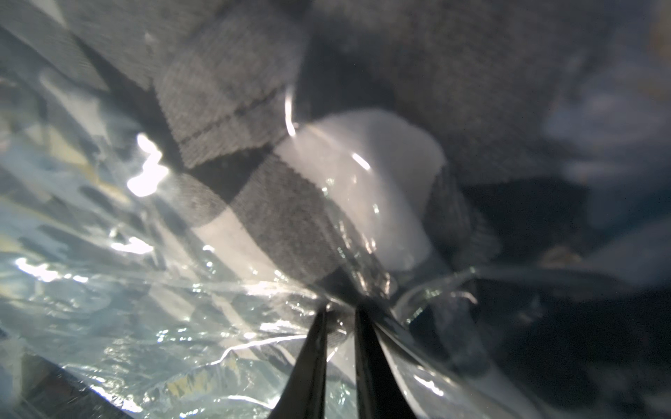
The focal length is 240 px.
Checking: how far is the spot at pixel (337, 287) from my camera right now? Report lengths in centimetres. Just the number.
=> 9.6
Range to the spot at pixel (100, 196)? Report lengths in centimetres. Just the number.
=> 7.8
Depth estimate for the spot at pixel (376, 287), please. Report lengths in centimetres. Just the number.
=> 8.7
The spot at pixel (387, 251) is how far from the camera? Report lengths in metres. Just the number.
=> 0.077
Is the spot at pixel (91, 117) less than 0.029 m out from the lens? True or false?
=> false
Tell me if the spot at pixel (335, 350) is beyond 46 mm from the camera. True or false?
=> true
